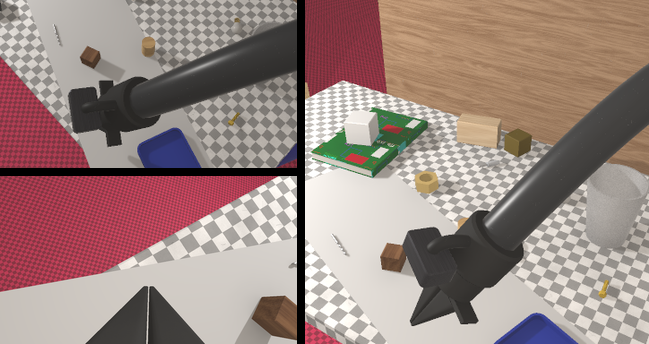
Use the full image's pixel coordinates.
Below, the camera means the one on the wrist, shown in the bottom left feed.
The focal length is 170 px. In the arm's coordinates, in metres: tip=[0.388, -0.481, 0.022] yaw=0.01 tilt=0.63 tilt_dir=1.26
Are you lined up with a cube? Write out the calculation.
Cube: pixel (277, 316)
Spot straight below the gripper: (139, 292)
Offset right in the picture ~ 0.123 m
Offset up in the picture ~ -0.017 m
Picture right, in the arm's axes = (cos(yaw), sin(yaw)) = (cos(0.01), sin(0.01)) = (1.000, 0.010)
Picture up, in the arm's axes = (-sin(yaw), cos(yaw)) = (-0.010, 1.000)
Move = offset right * picture right + offset up * picture up = 0.123 * (1.000, 0.010) + (-0.017) * (-0.010, 1.000) = (0.123, -0.016) m
New position = tip + move = (0.388, -0.481) + (0.123, -0.016) = (0.511, -0.497) m
Distance to move = sqrt(0.123**2 + (-0.016)**2) = 0.124 m
Lined up (within 0.02 m)? 0.124 >= 0.02, so no
